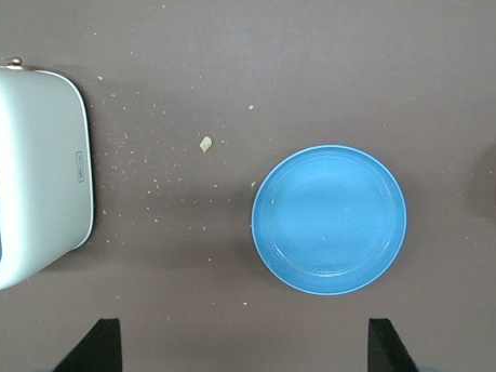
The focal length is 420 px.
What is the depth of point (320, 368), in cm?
59.2
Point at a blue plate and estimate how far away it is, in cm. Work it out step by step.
Position in the image: (330, 207)
Endpoints: (252, 220), (405, 220)
Size in the image = 405 - 252 = 153 px
True size: about 19.7 cm
Depth = focal length * true size / size in the image = 420 * 19.7 / 153 = 54.1 cm
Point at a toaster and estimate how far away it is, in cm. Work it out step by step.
Position in the image: (8, 127)
Endpoints: (8, 65), (8, 287)
Size in the image = 287 - 65 = 222 px
True size: about 22.2 cm
Depth = focal length * true size / size in the image = 420 * 22.2 / 222 = 42.0 cm
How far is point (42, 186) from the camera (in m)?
0.425
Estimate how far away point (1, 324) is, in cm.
58.5
